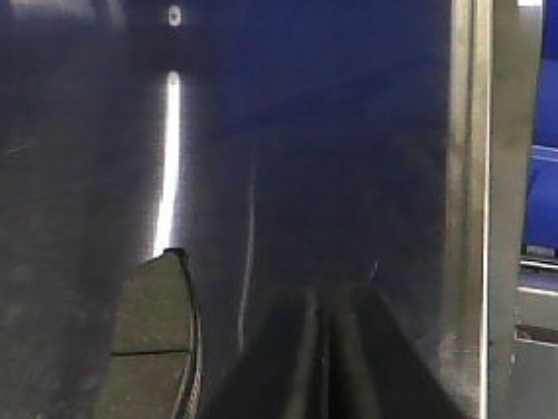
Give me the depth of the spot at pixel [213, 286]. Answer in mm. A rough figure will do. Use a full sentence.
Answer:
The spot at pixel [213, 286] appears at a camera distance of 433 mm.
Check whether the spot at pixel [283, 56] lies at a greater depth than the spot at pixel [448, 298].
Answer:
yep
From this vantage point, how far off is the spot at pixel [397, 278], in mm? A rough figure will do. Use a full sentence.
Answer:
From the look of it, the spot at pixel [397, 278] is 424 mm from the camera.
